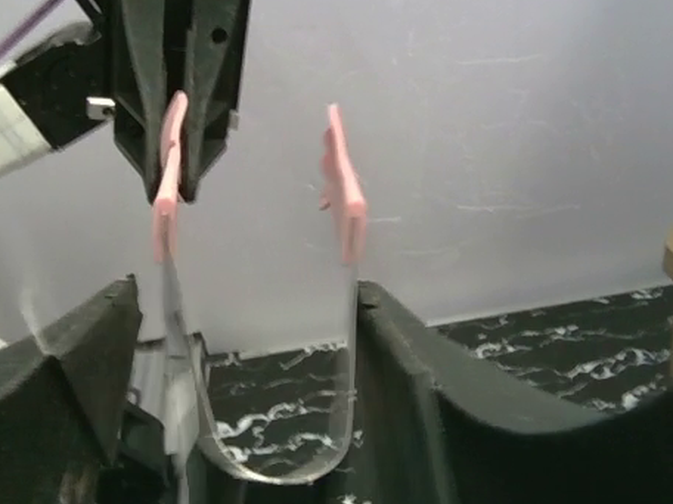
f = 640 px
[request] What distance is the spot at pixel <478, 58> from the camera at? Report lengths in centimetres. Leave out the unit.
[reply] 73.8
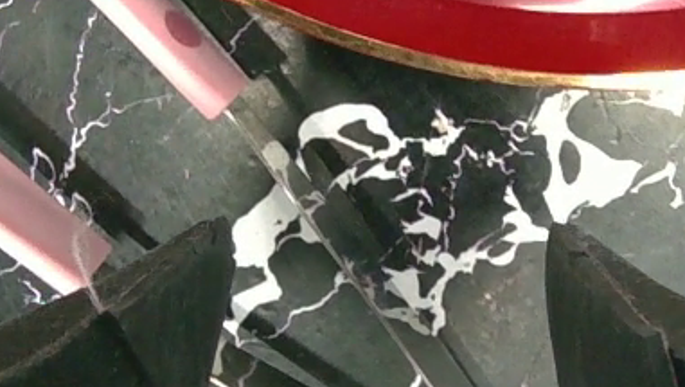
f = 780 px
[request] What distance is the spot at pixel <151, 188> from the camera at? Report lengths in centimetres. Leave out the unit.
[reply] 18.3
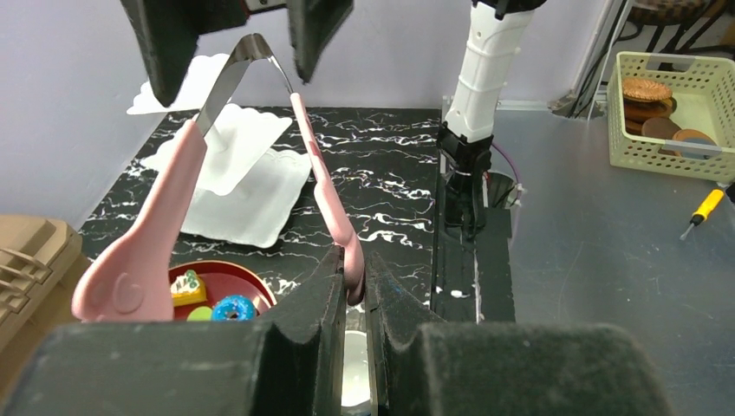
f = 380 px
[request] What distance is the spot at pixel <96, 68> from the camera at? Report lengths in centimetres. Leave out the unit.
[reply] 78.7
